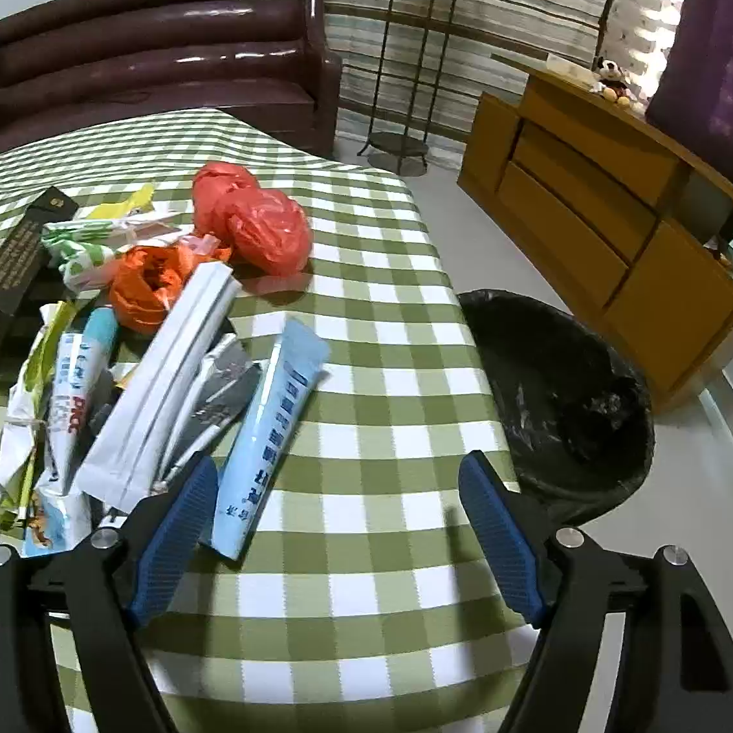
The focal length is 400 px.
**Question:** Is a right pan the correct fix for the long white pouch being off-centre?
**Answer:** No

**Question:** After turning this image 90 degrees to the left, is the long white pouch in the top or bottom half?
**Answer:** Bottom

